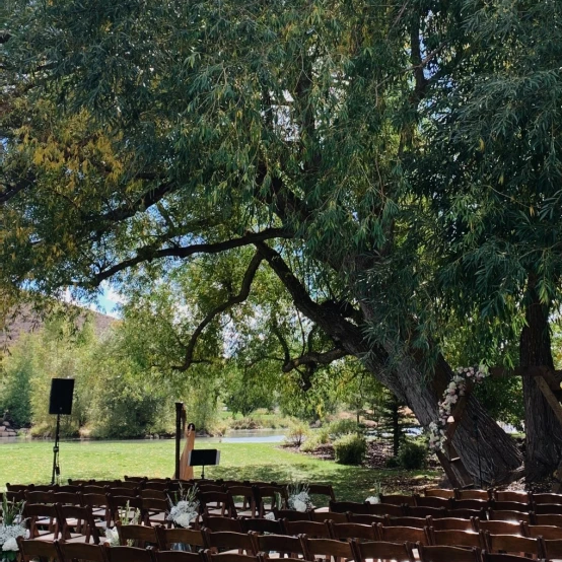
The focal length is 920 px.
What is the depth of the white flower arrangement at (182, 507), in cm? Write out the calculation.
Opposite edges: (195, 490), (172, 526)
Real size ≈ 34.1 cm
Size in pixels = √((195 - 172)² + (526 - 490)²) = 43 px
Distance from the camera = focal length · real size / size in pixels = 920 · 34.1 / 43 = 729.6 cm
